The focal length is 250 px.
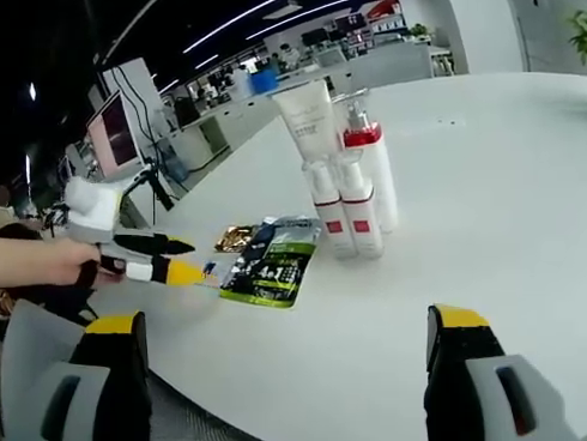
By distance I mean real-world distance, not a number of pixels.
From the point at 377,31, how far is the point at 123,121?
17.169 ft

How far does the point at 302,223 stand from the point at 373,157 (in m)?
0.163

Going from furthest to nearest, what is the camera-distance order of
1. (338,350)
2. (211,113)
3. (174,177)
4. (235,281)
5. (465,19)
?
(174,177) → (211,113) → (465,19) → (235,281) → (338,350)

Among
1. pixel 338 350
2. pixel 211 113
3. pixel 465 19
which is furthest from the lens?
pixel 211 113

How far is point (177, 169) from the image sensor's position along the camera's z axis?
3.492 metres

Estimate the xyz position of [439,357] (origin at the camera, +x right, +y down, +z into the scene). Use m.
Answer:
(0.052, 0.051, 0.070)

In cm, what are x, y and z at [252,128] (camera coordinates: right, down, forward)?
(-48.1, -106.5, 277.5)

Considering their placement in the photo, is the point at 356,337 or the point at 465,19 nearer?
the point at 356,337

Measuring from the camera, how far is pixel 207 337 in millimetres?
260

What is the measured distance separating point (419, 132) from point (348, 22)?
4.844 metres

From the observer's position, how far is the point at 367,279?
0.251 metres

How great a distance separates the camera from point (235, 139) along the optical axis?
9.812 feet

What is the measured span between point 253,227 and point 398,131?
0.378 m

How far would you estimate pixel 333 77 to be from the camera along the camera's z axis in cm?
210.6

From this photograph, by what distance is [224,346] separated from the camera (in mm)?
242

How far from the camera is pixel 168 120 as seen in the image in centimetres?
329.6

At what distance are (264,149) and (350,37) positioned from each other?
15.056ft

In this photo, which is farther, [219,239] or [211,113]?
[211,113]

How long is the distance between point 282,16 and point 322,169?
5.696 m

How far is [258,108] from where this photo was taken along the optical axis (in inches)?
101.46

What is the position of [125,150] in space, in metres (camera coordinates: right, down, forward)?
(-0.481, -0.192, 0.584)

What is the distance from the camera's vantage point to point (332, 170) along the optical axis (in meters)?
0.227

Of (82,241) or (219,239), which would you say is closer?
(82,241)
